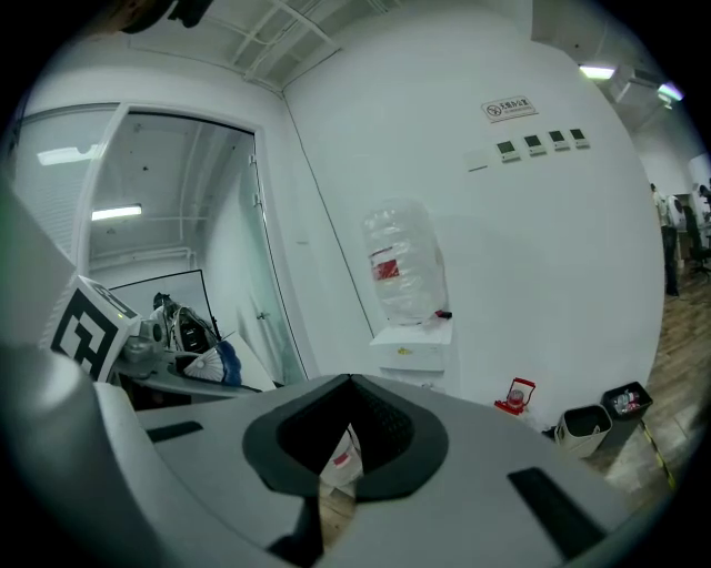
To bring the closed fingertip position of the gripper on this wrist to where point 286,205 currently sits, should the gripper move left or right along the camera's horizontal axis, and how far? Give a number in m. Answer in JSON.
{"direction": "left", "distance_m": 0.430}

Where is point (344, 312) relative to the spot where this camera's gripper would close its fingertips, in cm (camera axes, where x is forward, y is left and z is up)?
(89.4, 5.3, -10.3)

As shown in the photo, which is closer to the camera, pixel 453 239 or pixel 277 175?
pixel 453 239

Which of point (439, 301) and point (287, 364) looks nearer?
point (439, 301)

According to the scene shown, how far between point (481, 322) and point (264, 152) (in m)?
1.59

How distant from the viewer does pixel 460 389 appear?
27.16 inches

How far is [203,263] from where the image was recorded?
3237mm

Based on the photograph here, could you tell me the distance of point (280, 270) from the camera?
89.4 cm

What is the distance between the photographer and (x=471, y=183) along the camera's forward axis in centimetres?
53.9

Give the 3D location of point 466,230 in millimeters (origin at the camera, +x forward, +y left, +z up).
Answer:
(596, -455, 232)

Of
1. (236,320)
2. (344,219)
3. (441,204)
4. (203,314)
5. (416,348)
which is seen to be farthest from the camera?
(236,320)

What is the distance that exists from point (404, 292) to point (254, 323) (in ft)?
6.36

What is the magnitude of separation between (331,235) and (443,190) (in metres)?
0.63

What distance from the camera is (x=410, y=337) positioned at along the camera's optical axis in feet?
1.82

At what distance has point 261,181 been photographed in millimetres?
860

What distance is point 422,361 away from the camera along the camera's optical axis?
506 mm

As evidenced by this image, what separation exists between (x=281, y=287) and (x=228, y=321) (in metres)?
2.63

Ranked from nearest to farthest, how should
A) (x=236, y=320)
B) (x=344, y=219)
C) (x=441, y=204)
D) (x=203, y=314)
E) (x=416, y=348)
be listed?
(x=416, y=348) < (x=441, y=204) < (x=344, y=219) < (x=203, y=314) < (x=236, y=320)

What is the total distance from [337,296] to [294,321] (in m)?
0.29

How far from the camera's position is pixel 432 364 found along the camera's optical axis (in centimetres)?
48.8

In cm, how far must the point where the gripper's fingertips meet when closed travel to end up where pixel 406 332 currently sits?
55.1

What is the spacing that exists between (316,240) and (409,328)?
2.498ft

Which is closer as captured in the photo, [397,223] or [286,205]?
[397,223]

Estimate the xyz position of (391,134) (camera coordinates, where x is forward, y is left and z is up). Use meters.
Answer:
(0.652, -0.181, 0.752)

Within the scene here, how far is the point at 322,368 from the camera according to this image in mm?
970

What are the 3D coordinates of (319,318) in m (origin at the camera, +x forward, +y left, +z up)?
(1.016, 0.220, -0.201)

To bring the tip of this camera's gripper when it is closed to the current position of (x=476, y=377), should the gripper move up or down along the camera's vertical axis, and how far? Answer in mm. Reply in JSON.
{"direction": "down", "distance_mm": 384}
